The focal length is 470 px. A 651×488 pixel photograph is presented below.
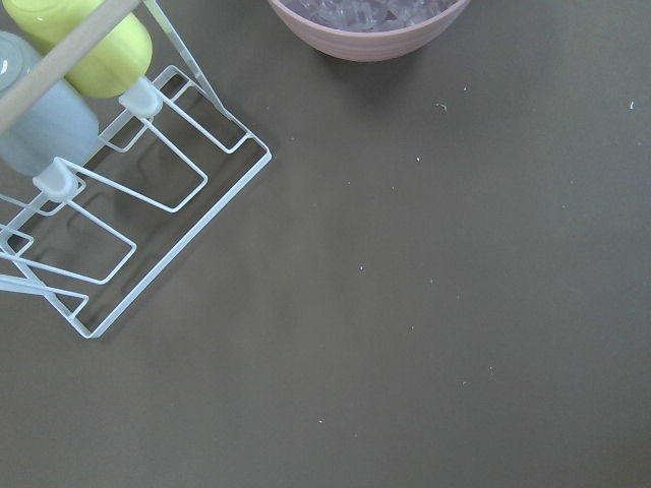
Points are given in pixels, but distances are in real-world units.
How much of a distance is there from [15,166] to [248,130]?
0.597ft

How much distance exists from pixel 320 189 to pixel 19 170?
0.761ft

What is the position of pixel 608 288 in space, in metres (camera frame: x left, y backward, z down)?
(-0.234, -0.391, 0.034)

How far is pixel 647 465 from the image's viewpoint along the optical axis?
366mm

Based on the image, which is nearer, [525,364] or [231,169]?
[525,364]

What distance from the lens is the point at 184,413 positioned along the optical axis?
15.45 inches

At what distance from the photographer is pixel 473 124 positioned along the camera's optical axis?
423 mm

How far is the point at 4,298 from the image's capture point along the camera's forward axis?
1.374 ft

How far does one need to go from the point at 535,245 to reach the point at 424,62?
0.634ft

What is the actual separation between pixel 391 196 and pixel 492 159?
0.10m

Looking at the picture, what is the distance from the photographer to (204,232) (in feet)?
1.38

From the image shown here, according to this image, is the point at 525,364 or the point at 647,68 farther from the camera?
the point at 647,68

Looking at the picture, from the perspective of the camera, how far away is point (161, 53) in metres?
0.45

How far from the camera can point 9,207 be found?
1.417ft

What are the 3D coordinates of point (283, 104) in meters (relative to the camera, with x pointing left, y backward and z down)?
(0.039, -0.437, -0.132)

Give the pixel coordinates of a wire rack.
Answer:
(103, 224)

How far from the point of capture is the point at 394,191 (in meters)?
0.42
